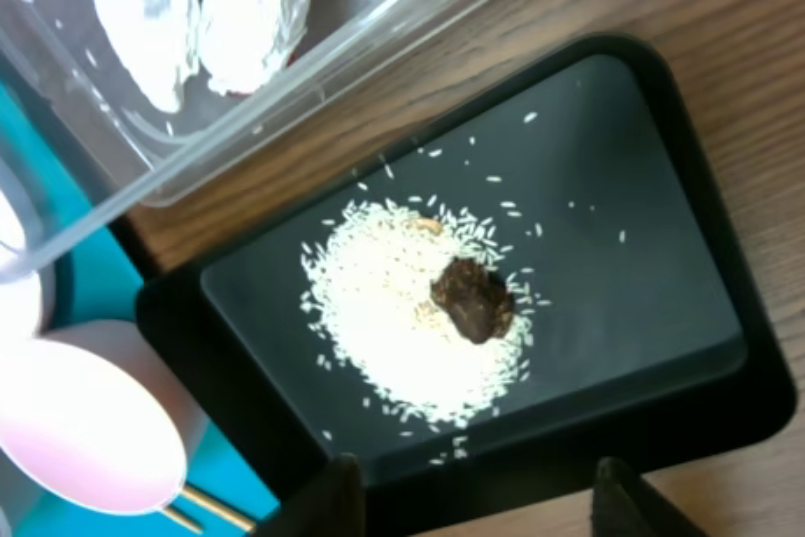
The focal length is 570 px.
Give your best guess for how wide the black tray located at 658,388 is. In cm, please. 19.3cm or so.
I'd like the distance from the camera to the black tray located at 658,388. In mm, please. Roughly 290mm.
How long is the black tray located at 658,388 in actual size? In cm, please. close to 27.3cm
